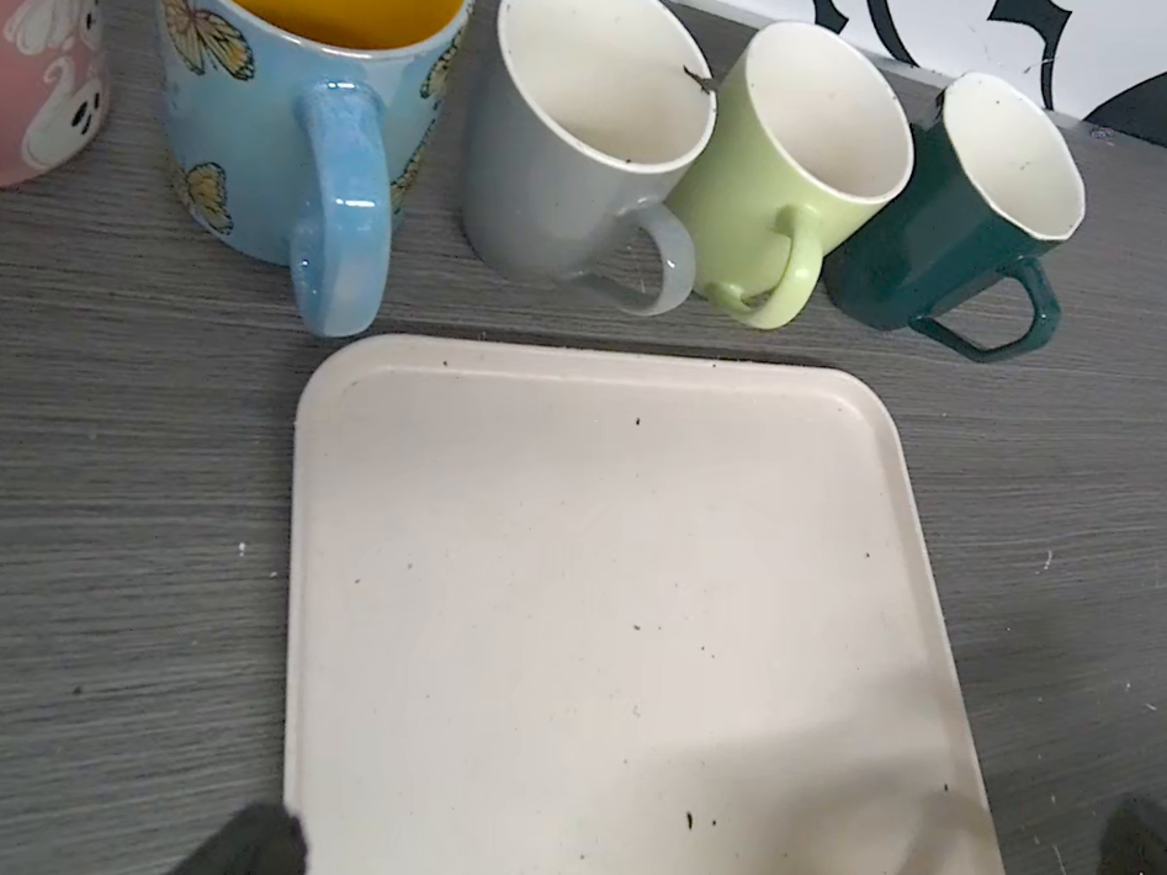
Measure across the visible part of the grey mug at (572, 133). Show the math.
Real size ≈ 8.0 cm
Edges: (469, 120), (700, 151)
Size in the image = √((700 − 469)² + (151 − 120)²) = 233 px
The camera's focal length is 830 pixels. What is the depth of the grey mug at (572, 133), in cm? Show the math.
Distance = focal length × real size ÷ size in the image = 830 × 8.0 ÷ 233 = 28.5 cm
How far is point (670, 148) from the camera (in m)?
0.298
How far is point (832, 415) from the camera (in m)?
0.410
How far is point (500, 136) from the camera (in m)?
0.278
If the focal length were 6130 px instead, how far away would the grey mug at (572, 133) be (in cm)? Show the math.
Distance = focal length × real size ÷ size in the image = 6130 × 8.0 ÷ 233 = 210.5 cm
